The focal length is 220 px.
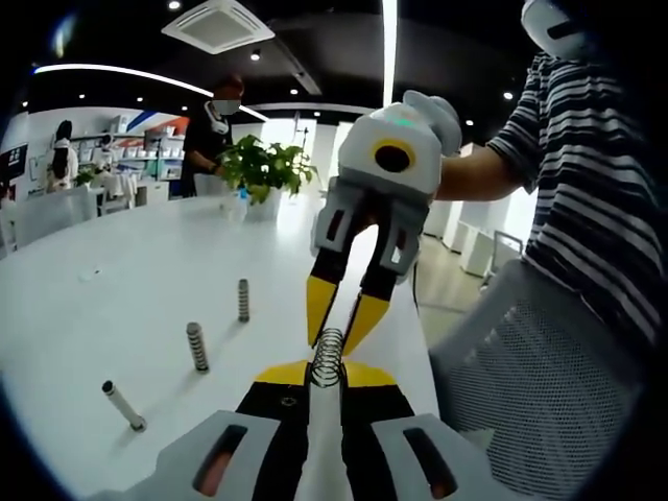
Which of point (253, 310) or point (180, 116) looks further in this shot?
point (180, 116)

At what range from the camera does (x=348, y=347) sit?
0.464 feet

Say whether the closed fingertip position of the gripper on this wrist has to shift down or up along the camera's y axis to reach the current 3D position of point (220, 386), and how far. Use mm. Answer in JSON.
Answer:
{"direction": "down", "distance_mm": 60}

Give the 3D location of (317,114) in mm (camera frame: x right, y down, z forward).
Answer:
(-313, -3651, 4707)

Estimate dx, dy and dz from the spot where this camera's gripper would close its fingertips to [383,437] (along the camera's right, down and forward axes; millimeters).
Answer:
(11, -9, -71)

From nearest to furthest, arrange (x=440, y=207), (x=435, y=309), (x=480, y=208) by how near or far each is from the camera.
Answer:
(x=435, y=309), (x=480, y=208), (x=440, y=207)

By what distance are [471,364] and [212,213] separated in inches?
36.42

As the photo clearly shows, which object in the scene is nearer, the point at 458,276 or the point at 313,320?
the point at 313,320

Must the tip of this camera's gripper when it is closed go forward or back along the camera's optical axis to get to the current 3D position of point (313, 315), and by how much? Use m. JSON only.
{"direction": "forward", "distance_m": 0.029}

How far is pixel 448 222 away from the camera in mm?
4863

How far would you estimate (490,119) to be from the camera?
283.1 centimetres

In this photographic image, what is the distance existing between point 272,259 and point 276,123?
5.91 metres

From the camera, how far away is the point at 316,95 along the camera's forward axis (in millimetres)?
4041

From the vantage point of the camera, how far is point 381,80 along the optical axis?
120.87 inches

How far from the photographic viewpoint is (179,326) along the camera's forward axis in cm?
21.7

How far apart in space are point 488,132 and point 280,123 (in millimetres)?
5121

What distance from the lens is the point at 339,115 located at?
4.64 m

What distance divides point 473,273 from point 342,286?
4030 millimetres

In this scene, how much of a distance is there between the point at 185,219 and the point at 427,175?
2.603 ft

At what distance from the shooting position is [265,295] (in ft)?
1.07

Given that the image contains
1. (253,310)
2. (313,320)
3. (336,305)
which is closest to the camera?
(313,320)

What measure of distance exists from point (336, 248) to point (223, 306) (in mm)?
209

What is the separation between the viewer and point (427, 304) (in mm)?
2223

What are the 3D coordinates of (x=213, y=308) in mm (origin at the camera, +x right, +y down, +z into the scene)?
(-160, 68, 268)

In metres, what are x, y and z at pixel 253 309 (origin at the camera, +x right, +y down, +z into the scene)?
(-0.107, 0.070, 0.288)

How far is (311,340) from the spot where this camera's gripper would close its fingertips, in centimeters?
3.1

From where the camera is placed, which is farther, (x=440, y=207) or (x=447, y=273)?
(x=440, y=207)
